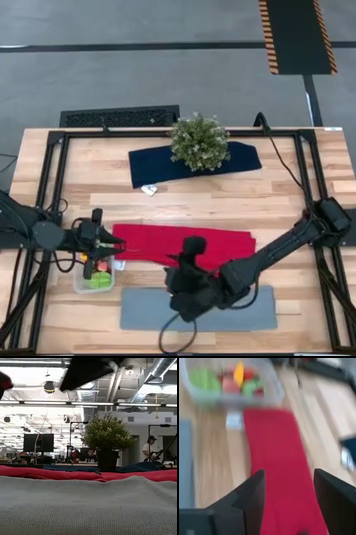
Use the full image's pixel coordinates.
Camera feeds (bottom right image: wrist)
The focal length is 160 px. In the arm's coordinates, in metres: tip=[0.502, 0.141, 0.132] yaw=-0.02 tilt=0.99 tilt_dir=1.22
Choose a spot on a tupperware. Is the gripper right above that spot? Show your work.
Tupperware: at (232, 380)
Going straight down, the gripper lands at: (237, 510)
Offset right in the picture ≈ -0.044 m
Offset up in the picture ≈ 0.199 m
Picture right, in the arm's axes = (cos(yaw), sin(yaw)) = (cos(-0.02), sin(-0.02)) = (1.000, -0.020)
Picture up, in the arm's axes = (-sin(yaw), cos(yaw)) = (0.020, 1.000)
Move = offset right · picture right + offset up · picture up = -0.044 · (1.000, -0.020) + 0.199 · (0.020, 1.000) = (-0.040, 0.200) m
New position = tip + move = (0.502, 0.141) + (-0.040, 0.200) = (0.462, 0.341) m
Distance to move = √((-0.040)² + 0.200²) = 0.204 m
Lined up (within 0.02 m)? 0.204 ≥ 0.02, so no
